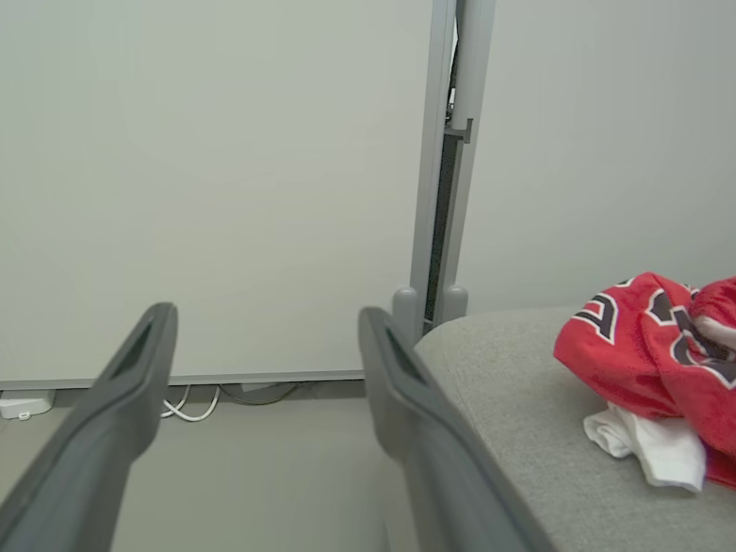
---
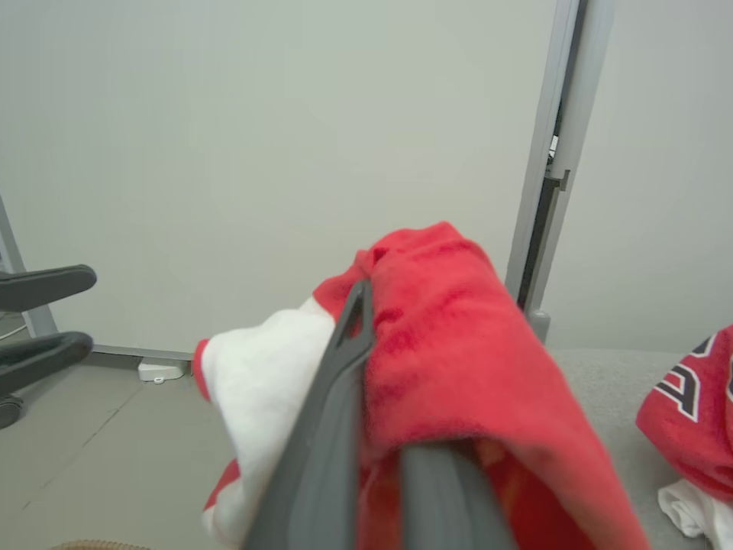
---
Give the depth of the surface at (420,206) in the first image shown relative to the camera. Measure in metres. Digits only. 0.73
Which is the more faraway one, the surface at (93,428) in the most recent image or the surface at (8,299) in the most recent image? surface at (93,428) in the most recent image
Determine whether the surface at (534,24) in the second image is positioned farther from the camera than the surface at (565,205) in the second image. No
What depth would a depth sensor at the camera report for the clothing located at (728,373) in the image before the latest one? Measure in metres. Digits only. 0.28
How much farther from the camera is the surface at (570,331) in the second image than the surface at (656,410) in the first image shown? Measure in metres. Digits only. 0.40
